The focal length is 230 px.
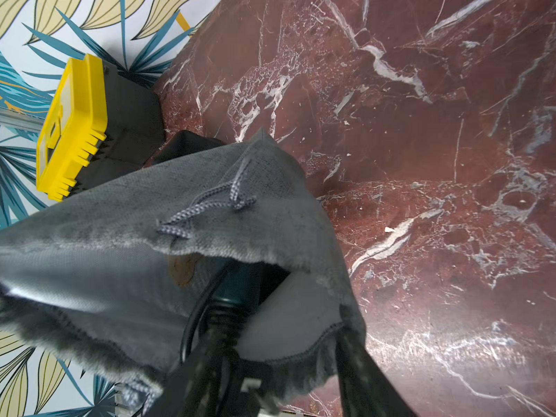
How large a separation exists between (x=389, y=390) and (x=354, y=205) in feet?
0.817

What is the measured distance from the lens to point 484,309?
0.730ft

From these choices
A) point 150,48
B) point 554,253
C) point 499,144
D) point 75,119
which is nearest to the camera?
point 554,253

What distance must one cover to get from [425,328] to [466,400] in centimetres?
6.3

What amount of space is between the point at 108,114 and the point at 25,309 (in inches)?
18.74

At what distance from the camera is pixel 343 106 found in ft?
1.028

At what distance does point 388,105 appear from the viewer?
280 mm

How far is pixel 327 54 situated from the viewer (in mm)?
330

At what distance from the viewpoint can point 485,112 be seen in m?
0.228

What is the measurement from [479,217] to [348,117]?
0.177m

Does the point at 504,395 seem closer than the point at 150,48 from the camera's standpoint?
Yes

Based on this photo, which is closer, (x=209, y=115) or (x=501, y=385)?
(x=501, y=385)

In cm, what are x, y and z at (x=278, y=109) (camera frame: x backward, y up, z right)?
(-37.7, 14.9, 0.0)

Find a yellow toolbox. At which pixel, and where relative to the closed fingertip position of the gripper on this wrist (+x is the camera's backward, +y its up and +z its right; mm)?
(72, 129), offset (-364, 195, -409)

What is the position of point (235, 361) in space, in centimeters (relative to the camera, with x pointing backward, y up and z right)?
(-9.7, -5.9, -1.8)

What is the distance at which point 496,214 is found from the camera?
0.724 ft

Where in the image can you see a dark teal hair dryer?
(239,285)

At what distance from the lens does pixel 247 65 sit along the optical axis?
0.424m

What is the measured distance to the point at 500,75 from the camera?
223 mm
